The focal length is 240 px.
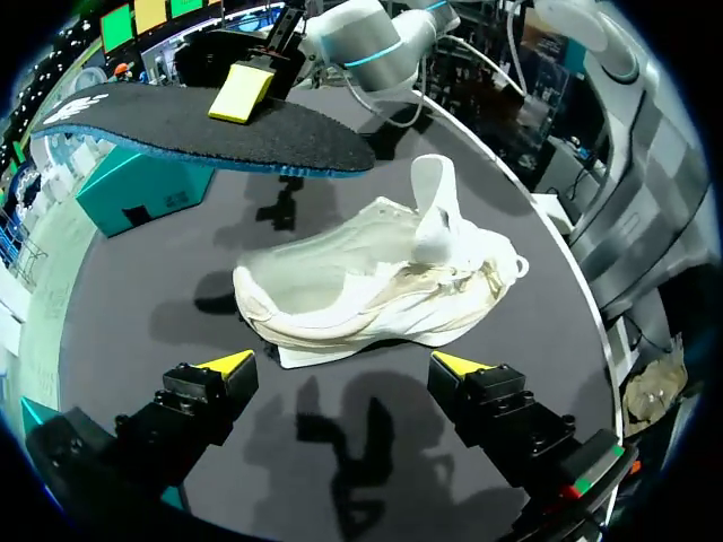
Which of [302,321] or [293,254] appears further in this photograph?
[293,254]

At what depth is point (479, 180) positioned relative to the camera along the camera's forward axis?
38.8 centimetres

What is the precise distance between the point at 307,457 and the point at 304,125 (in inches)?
10.32

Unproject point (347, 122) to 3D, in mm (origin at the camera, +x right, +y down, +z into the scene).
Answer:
(-17, -360, 503)

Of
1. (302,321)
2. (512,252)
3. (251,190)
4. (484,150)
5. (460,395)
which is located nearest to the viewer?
(460,395)

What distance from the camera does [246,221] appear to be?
12.70 inches

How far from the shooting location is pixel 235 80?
0.278 ft

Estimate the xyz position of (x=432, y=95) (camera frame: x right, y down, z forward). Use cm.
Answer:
(93.7, -210.8, 219.9)

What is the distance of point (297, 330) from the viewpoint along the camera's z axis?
15.5 cm

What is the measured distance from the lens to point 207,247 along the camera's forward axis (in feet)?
0.97

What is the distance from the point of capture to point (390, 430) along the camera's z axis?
7.31 inches

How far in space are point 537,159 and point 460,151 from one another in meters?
1.87

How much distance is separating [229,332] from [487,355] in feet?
0.94

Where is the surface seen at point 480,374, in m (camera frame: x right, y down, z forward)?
(0.046, 0.037, 0.072)

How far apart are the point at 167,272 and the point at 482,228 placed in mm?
475

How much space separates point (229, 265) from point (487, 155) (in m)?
0.57

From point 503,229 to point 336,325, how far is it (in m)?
0.31

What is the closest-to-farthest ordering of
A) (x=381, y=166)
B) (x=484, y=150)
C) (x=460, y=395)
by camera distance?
(x=460, y=395), (x=381, y=166), (x=484, y=150)

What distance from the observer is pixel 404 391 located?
206 mm

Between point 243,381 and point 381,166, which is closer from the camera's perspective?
point 243,381

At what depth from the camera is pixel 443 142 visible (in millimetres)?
462

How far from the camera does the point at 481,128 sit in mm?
2131

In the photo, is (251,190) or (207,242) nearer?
(207,242)
